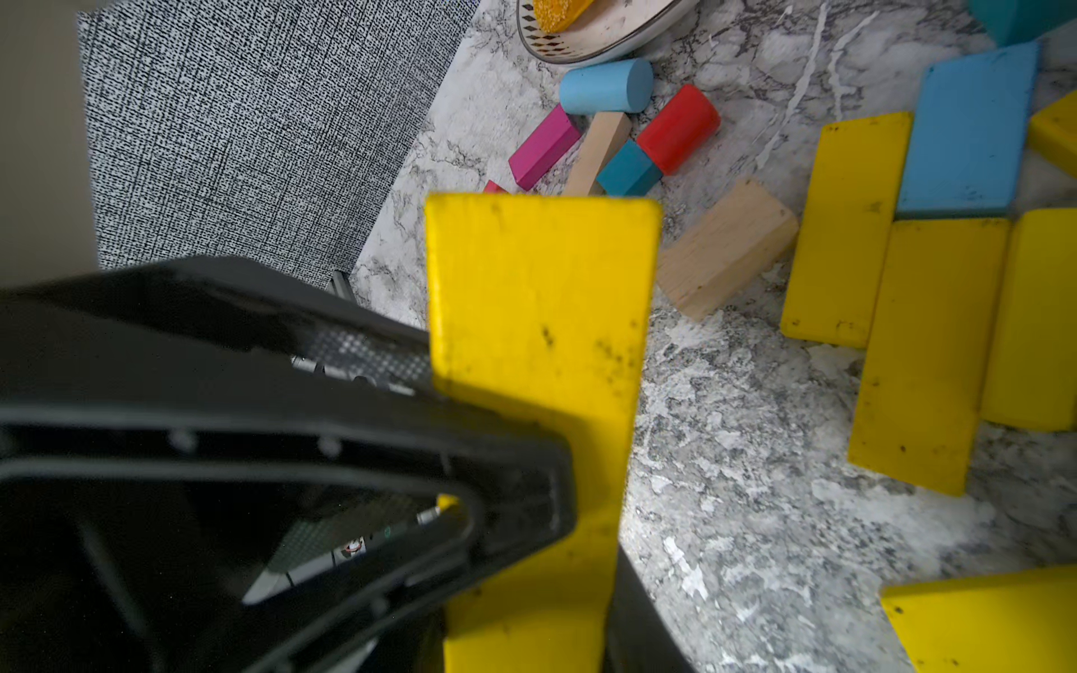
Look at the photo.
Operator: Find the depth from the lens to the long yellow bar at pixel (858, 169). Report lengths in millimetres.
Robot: 161 millimeters.
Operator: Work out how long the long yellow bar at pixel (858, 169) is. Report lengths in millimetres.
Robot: 93 millimeters.
